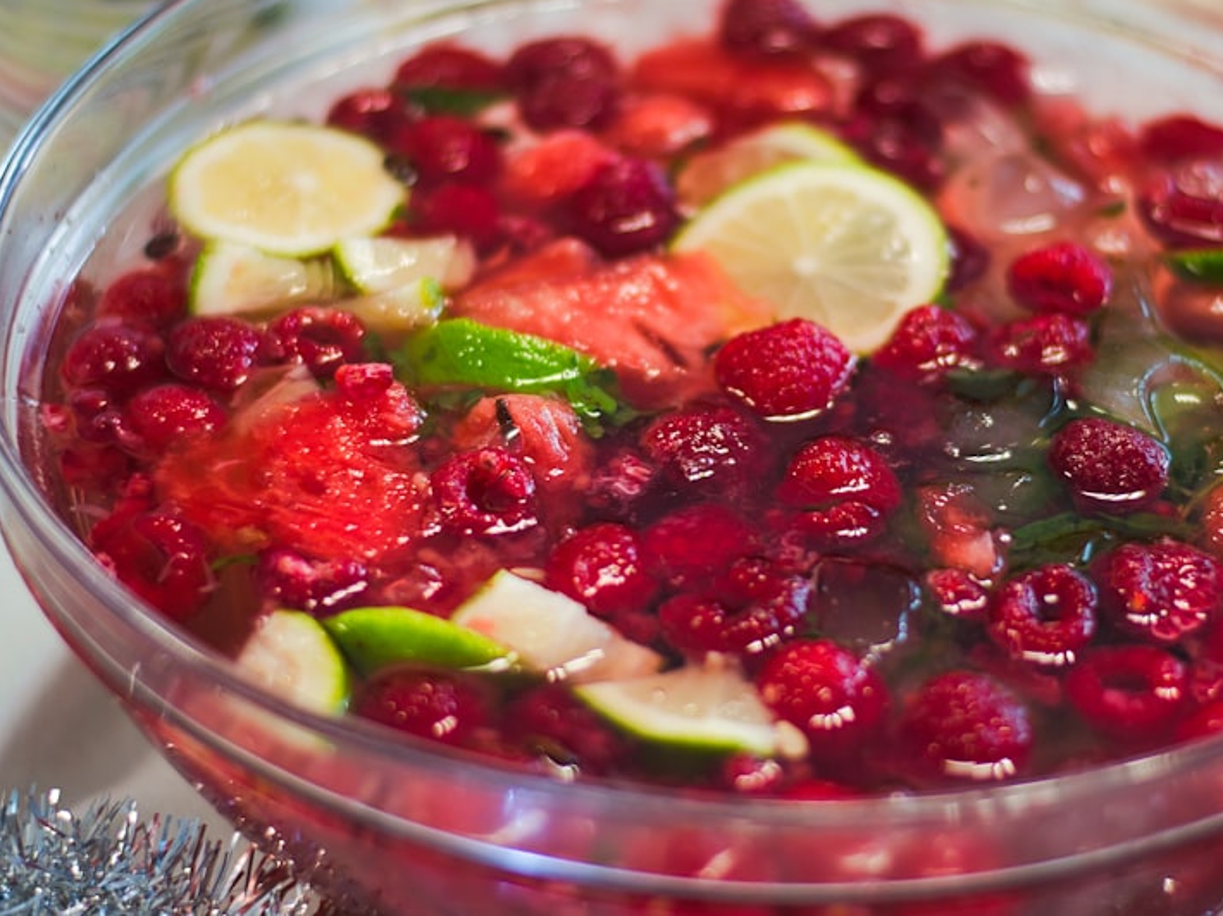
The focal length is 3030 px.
depth of the raspberry at pixel column 784, row 369
Reply in plain English.
Answer: From the viewpoint of this photo, the raspberry at pixel column 784, row 369 is 476 millimetres away.
How far off is the lime slice at pixel column 825, row 245 from whoever took this picture? Reply in plain English.
Answer: The estimated depth of the lime slice at pixel column 825, row 245 from the camera is 507 millimetres.
Of the two, the surface at column 781, row 715 and the surface at column 651, row 124, which one is farther back? Reply in plain English.
Answer: Of the pair the surface at column 781, row 715 and the surface at column 651, row 124, the one farther out is the surface at column 651, row 124.
does the surface at column 751, row 379 sit further than 800 millimetres away from the lens
Answer yes or no.
Answer: No
Depth to the surface at column 1080, row 469, please. Reply in plain English.
Answer: In camera coordinates, the surface at column 1080, row 469 has a depth of 466 millimetres.
Compute the norm of the vector from the surface at column 1080, row 469 to the raspberry at pixel column 784, row 369. Reply in plain English.
Answer: As the crow flies, the surface at column 1080, row 469 to the raspberry at pixel column 784, row 369 is 49 millimetres.
